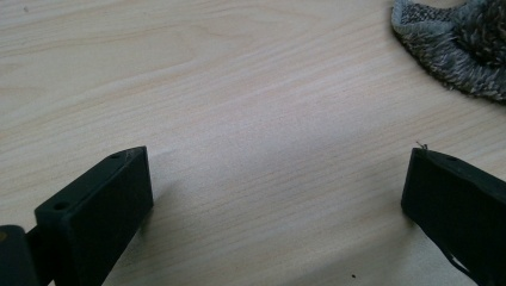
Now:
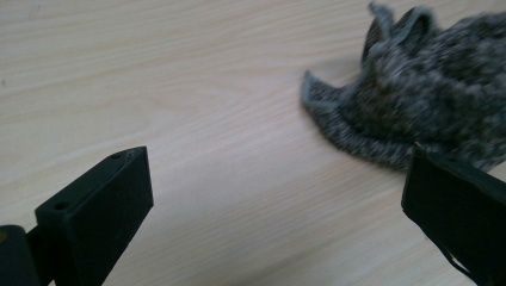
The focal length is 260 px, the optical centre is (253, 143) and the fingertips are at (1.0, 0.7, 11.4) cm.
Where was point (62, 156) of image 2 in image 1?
[92, 90]
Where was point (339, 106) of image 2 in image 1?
[456, 25]
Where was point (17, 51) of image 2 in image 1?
out of view
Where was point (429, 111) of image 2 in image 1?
out of view
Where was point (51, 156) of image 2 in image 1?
[80, 90]
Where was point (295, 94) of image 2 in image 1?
[380, 22]
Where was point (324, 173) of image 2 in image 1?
[431, 116]
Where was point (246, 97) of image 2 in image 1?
[316, 24]
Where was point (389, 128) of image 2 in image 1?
out of view
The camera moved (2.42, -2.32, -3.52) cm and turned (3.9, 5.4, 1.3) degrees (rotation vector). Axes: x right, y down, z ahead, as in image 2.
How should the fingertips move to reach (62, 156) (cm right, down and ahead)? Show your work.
Same point in image 1: (92, 90)
Lens distortion: small
With the camera's turn undone = (92, 90) rotated by (-3.9, -5.4, -1.3) degrees = (57, 109)
Parallax in y = 109 − 156 = -47 px
Pixels from centre = 109 − 143 = -34 px
Depth = (focal length × move down − pixels from centre × move ahead) ÷ parallax = (260 × (-2.32) − (-34) × (-3.52)) ÷ (-47) = (-603.2 − 119.68) ÷ (-47) = -722.88 ÷ (-47) = 15.4 cm
Right of the camera = (x − centre x) × depth ÷ focal length = (62 − 253) × 15.4 ÷ 260 = -11.3 cm
Down from the camera = (y − centre y) × depth ÷ focal length = (156 − 143) × 15.4 ÷ 260 = 0.8 cm
From the fingertips = (right, down, depth) − fingertips = (-11.3, 0.8, 15.4) − (1.0, 0.7, 11.4) = (-12.3, 0.1, 4.0) cm
Between the fingers? no
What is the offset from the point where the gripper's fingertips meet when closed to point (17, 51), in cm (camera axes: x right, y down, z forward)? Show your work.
Same point in image 1: out of view, so can't triangulate
Depth ≈ 19.4 cm
Right of the camera ≈ -17.8 cm
Down from the camera ≈ -6.9 cm
From the fingertips = (right, down, depth) − fingertips = (-17.8, -6.9, 19.4) − (1.0, 0.7, 11.4) = (-18.8, -7.6, 8.0) cm
Between the fingers? no
